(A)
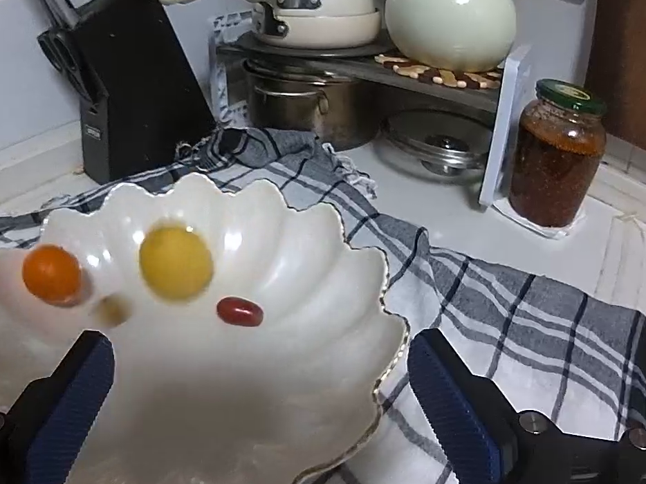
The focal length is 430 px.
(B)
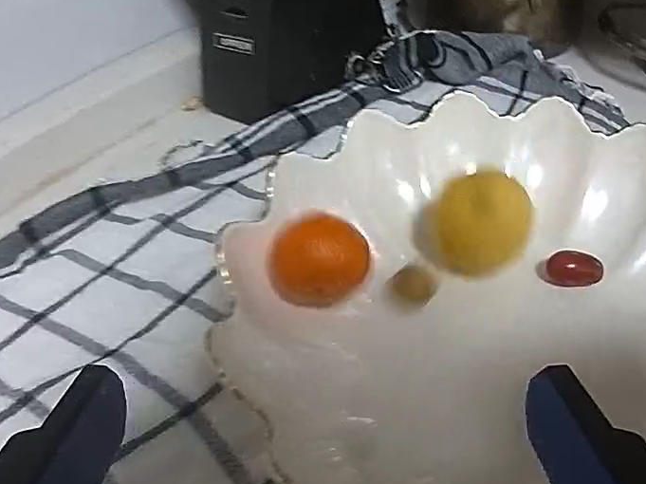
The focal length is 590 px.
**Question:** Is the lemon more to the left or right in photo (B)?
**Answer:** Right

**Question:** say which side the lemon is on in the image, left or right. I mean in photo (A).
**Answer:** Left

